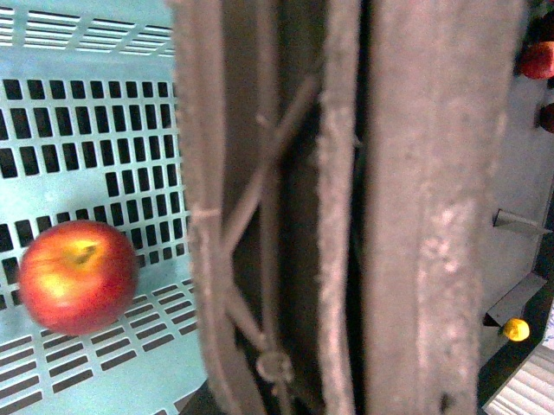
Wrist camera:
**Question:** What is the depth value of the basket at (94,104) in cm?
**Answer:** Approximately 27 centimetres.

**Question:** What's the straight distance from the surface at (23,247) over to the surface at (540,60) in cm?
**Answer:** Approximately 95 centimetres.

**Question:** does the red apple at (79,275) sit further than 40 centimetres away from the lens
**Answer:** No.

**Question:** Between the surface at (170,396) and the surface at (101,127), which is further from where the shot was taken?
**Answer:** The surface at (101,127).

